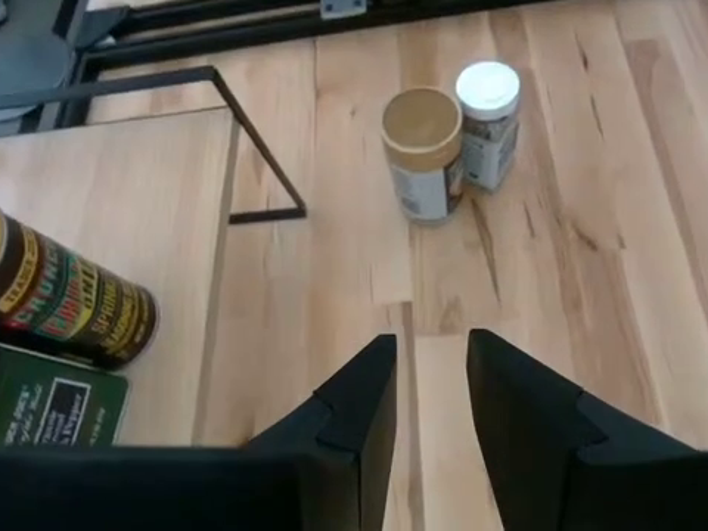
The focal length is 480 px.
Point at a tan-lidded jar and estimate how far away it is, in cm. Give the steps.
Position in the image: (422, 120)
Edges: (386, 157), (458, 153)
Size in the image = sqrt((458 - 386)^2 + (157 - 153)^2) = 72 px
Physical size: about 5.1 cm
Distance = focal length * physical size / size in the image = 480 * 5.1 / 72 = 34.0 cm
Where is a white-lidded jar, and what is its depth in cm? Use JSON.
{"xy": [487, 81], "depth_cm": 34.1}
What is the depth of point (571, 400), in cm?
7.1
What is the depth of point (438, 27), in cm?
51.6
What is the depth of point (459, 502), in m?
0.34
